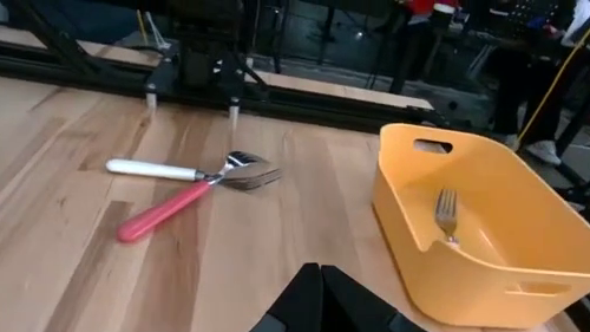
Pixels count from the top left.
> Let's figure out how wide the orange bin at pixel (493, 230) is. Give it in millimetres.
around 209 millimetres
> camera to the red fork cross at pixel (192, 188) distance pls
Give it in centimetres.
around 35.8 centimetres
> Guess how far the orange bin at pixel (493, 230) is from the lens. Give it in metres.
around 0.388 metres
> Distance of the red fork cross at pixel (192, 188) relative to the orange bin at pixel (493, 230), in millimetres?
around 302 millimetres
